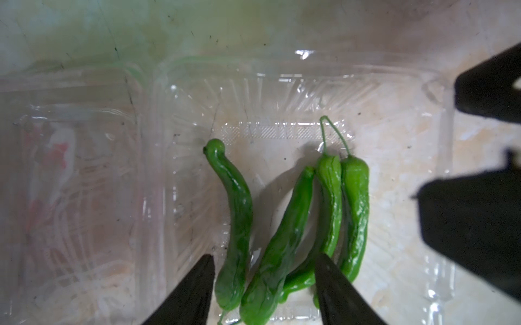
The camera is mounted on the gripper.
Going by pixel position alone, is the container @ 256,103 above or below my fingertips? Above.
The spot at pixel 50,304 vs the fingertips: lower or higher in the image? Lower.
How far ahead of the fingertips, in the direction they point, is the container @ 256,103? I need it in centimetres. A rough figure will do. 7
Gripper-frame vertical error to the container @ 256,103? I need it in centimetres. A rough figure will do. up by 6
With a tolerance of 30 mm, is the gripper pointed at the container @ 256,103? No.
